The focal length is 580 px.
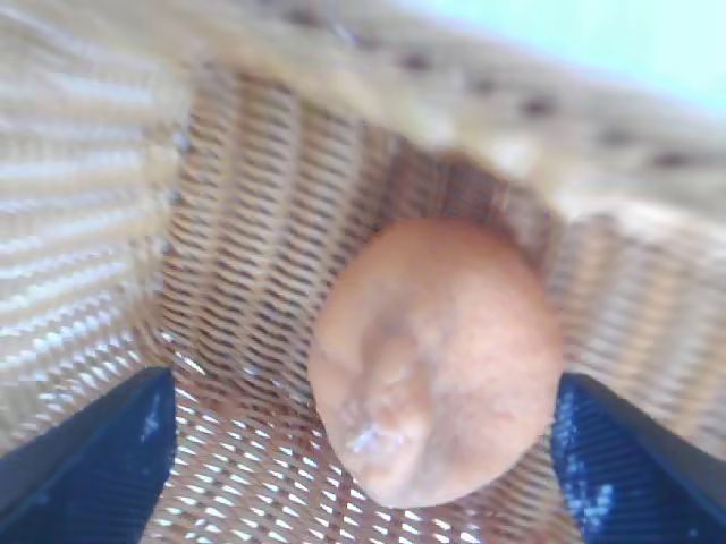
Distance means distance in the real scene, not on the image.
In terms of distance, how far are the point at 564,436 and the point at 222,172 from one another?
0.563ft

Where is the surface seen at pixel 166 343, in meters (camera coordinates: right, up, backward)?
(-0.090, -0.038, -0.261)

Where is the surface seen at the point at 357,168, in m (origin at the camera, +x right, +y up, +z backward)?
(-0.003, 0.036, -0.226)

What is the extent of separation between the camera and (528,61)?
0.671 feet

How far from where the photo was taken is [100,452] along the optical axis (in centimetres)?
8.9

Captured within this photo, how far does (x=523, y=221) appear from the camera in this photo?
219 millimetres

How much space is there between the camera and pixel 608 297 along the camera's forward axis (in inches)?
8.64

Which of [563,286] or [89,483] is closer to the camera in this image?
[89,483]

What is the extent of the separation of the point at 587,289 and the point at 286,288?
0.119 m

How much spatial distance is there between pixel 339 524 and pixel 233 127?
176 mm

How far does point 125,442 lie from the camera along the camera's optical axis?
0.097 metres

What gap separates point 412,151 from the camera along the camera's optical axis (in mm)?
220

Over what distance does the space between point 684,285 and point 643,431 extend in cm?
13.8

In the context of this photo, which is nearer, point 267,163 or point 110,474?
point 110,474

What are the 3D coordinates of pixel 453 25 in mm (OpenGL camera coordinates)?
(31, 83, -207)

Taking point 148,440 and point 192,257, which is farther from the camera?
point 192,257

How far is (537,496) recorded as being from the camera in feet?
0.797

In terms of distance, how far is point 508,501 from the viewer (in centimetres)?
24.6

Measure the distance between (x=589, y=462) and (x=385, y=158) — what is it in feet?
0.469

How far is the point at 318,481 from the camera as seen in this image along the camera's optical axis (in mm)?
260

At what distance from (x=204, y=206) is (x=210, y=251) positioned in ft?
0.062
